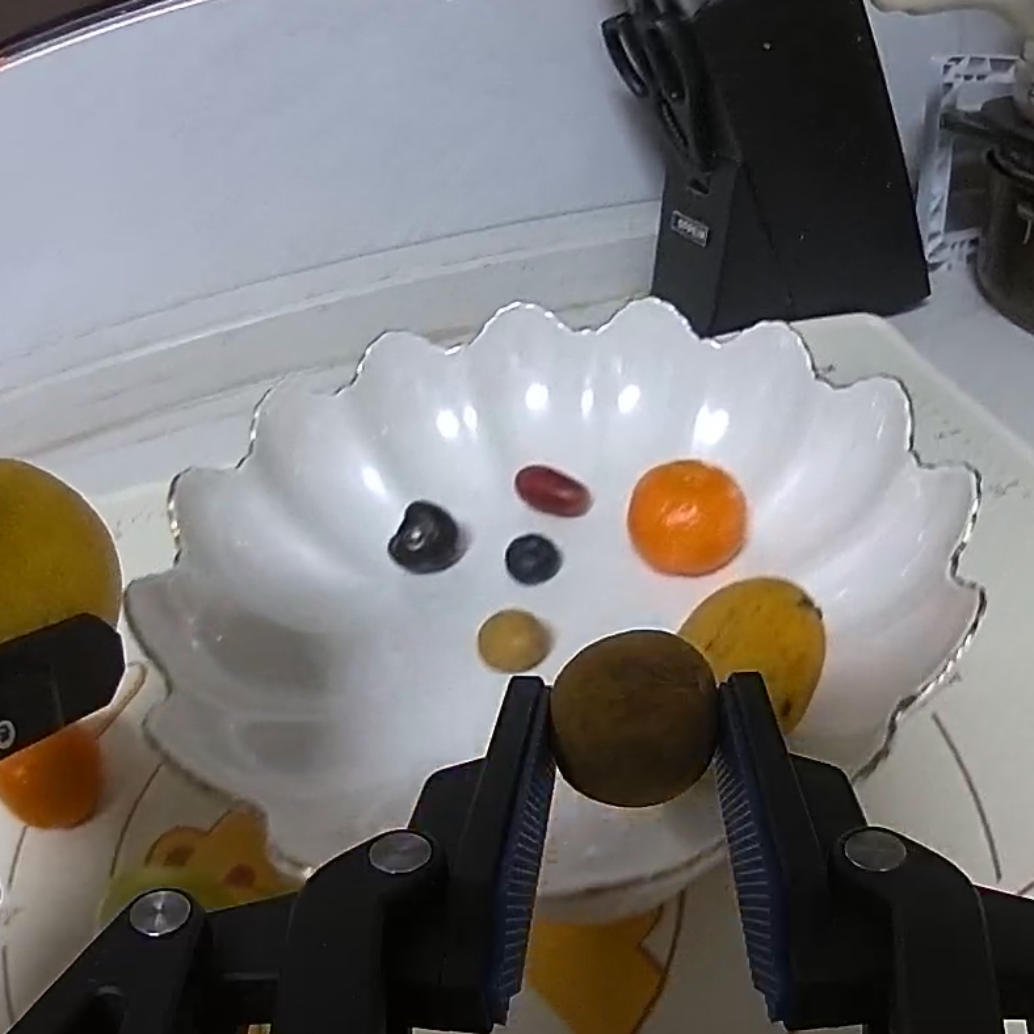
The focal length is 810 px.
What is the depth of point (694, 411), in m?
0.35
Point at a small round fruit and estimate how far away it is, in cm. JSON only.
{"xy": [631, 705], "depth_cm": 10.8}
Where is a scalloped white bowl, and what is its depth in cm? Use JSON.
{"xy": [326, 675], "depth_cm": 27.5}
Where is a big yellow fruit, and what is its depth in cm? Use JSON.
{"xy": [763, 627], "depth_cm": 24.0}
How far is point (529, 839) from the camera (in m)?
0.09
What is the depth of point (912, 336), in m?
0.49
